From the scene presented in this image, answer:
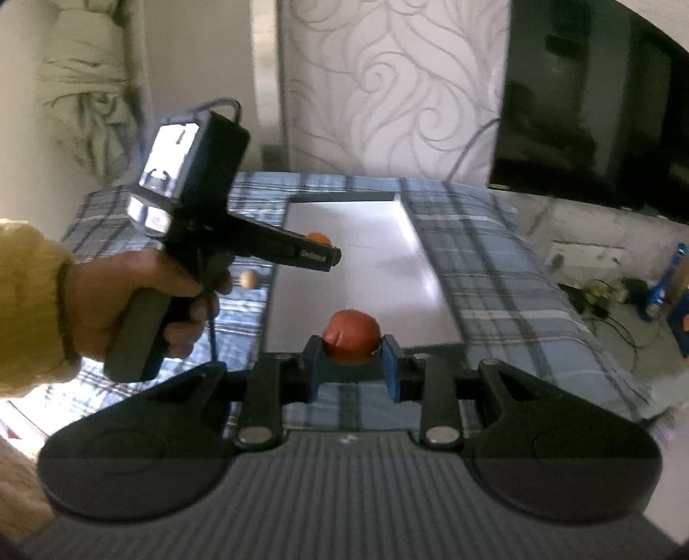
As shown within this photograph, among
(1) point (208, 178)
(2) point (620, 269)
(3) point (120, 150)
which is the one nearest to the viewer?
(1) point (208, 178)

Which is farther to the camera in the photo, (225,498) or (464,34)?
(464,34)

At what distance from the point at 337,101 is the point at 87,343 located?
0.662m

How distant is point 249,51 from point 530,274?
0.656 meters

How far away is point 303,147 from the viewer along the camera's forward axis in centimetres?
71.3

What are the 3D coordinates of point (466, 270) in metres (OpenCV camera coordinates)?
(0.151, 0.007, 0.397)

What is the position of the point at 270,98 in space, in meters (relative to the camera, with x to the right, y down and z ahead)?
(-0.163, -0.344, 0.588)

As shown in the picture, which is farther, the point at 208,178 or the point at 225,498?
the point at 208,178

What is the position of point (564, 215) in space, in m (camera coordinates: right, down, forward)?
(0.611, -0.141, 0.753)

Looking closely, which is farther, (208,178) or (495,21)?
(495,21)

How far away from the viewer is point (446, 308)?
298 mm

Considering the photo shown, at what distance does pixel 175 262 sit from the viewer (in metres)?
0.160

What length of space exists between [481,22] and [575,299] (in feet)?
2.818

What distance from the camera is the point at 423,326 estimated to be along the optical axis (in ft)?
1.030

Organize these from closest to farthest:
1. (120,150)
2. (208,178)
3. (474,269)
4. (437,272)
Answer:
(208,178)
(437,272)
(474,269)
(120,150)

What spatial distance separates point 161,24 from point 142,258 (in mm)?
698

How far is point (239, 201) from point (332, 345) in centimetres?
47.6

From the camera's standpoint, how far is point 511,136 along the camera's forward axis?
576 mm

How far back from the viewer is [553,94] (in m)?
0.502

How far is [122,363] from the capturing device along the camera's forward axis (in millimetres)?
142

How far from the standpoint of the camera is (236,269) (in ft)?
1.295

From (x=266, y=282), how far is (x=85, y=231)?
46.4cm

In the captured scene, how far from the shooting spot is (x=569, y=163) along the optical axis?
590 millimetres
